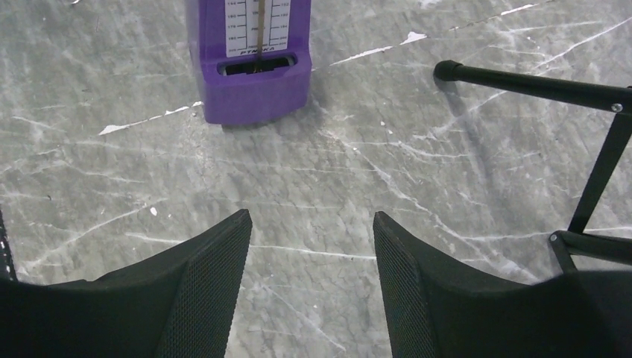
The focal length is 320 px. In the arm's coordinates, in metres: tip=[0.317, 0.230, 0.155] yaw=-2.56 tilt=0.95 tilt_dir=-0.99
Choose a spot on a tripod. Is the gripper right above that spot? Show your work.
Tripod: at (609, 98)
Where the gripper would land: (314, 210)
Gap right in the image ~ 0.160 m
Gap up in the image ~ 0.063 m
Image right, in the arm's axes = (cos(yaw), sin(yaw)) = (cos(-2.56), sin(-2.56)) = (-0.836, -0.549)
Image up, in the arm's axes = (-sin(yaw), cos(yaw)) = (0.549, -0.836)
Move = gap right * image right + gap up * image up = 0.160 * (-0.836, -0.549) + 0.063 * (0.549, -0.836) = (-0.099, -0.141) m
Goal = tip + move = (0.317, 0.230) + (-0.099, -0.141) = (0.218, 0.089) m
Length of the move = sqrt((-0.099)**2 + (-0.141)**2) = 0.172 m
Lined up (within 0.02 m)? 0.172 >= 0.02, so no
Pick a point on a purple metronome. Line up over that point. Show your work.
Purple metronome: at (251, 63)
Where the gripper would land: (314, 210)
Gap right in the image ~ -0.045 m
Gap up in the image ~ 0.108 m
Image right, in the arm's axes = (cos(yaw), sin(yaw)) = (cos(-2.56), sin(-2.56)) = (-0.836, -0.549)
Image up, in the arm's axes = (-sin(yaw), cos(yaw)) = (0.549, -0.836)
Move = gap right * image right + gap up * image up = -0.045 * (-0.836, -0.549) + 0.108 * (0.549, -0.836) = (0.097, -0.066) m
Goal = tip + move = (0.317, 0.230) + (0.097, -0.066) = (0.414, 0.164) m
Length of the move = sqrt(0.097**2 + (-0.066)**2) = 0.117 m
Lined up to begin with (within 0.02 m)? 0.117 >= 0.02, so no
